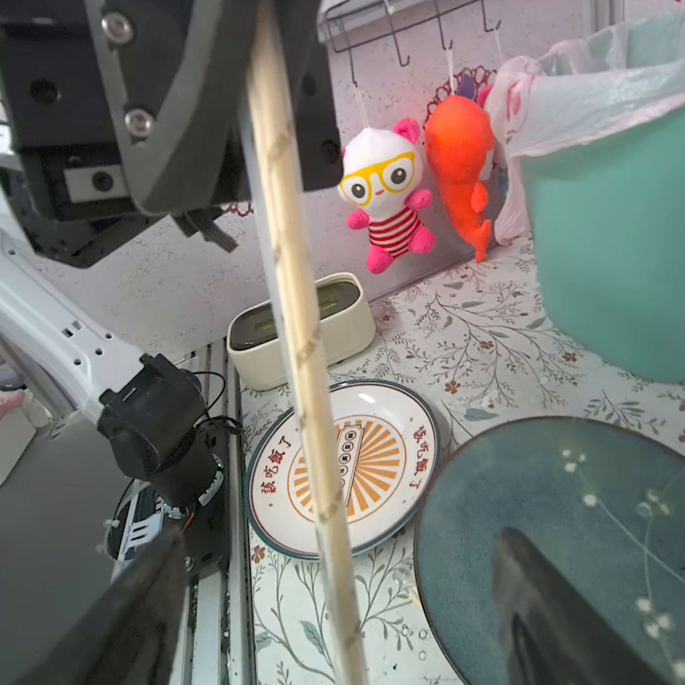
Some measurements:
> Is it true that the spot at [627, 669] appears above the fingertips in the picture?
No.
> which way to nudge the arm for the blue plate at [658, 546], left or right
Right.
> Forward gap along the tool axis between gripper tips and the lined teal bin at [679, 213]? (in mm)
243 millimeters.
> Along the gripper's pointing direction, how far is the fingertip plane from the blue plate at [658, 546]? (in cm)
13.1 centimeters.
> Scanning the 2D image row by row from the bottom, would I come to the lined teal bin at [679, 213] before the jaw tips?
No.
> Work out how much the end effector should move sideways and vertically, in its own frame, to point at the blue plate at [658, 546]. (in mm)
212 millimeters right and 173 millimeters down.
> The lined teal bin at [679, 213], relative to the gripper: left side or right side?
Right.
